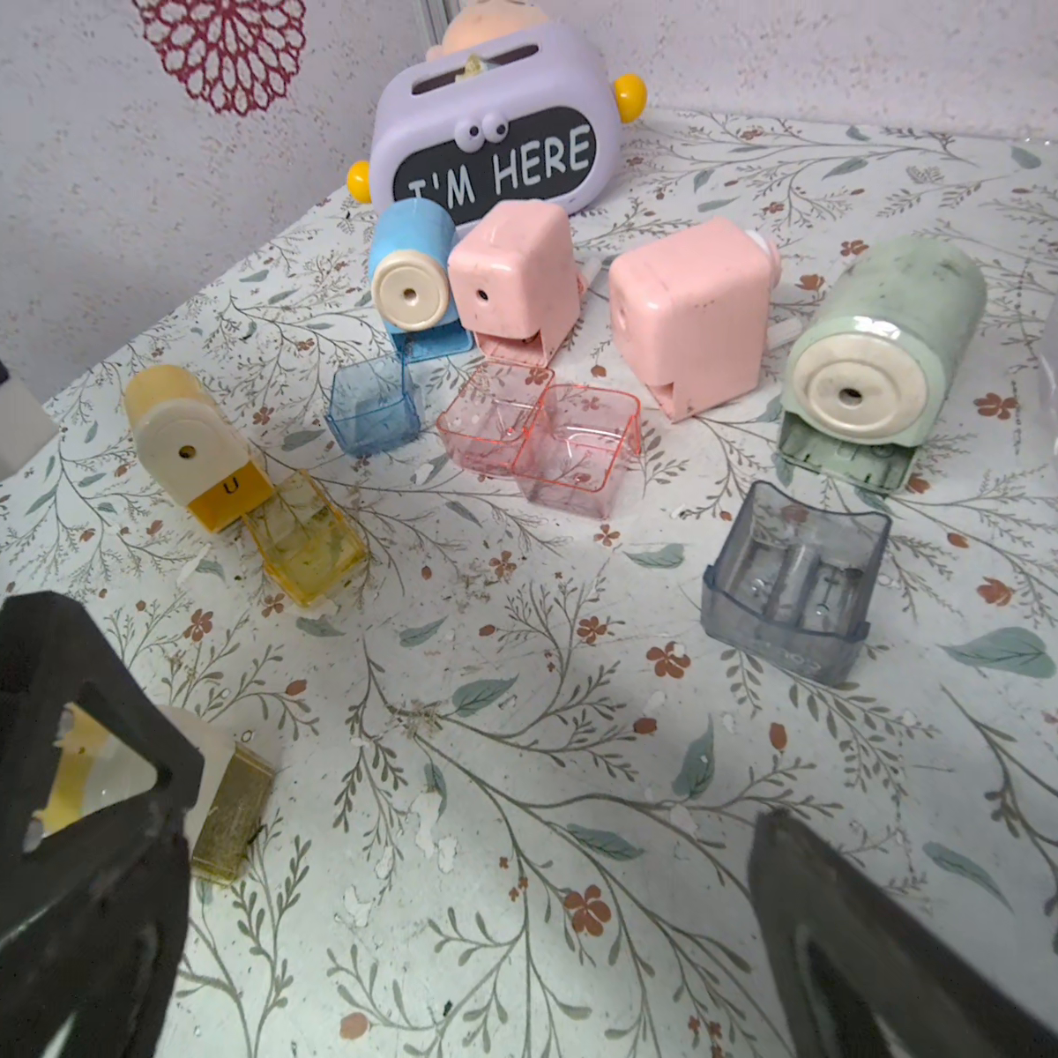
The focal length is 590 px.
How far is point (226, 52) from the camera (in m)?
0.591
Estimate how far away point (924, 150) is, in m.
0.416
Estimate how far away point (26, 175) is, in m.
0.524
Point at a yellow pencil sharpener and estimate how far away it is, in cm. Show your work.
Position in the image: (191, 450)
Endpoints: (152, 473), (226, 419)
Size in the image = √((226 − 152)² + (473 − 419)²) = 92 px
True size ≈ 4.8 cm
Depth = focal length × true size / size in the image = 590 × 4.8 / 92 = 30.8 cm
